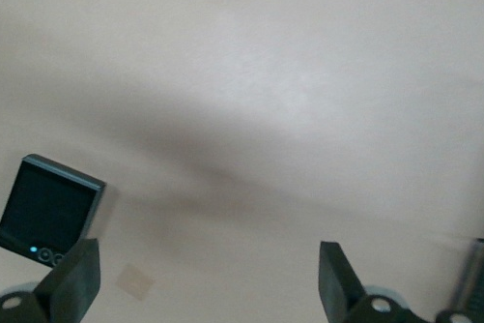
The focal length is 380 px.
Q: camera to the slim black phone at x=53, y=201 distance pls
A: approximately 12.8 in
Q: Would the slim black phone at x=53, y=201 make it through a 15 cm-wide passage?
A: yes
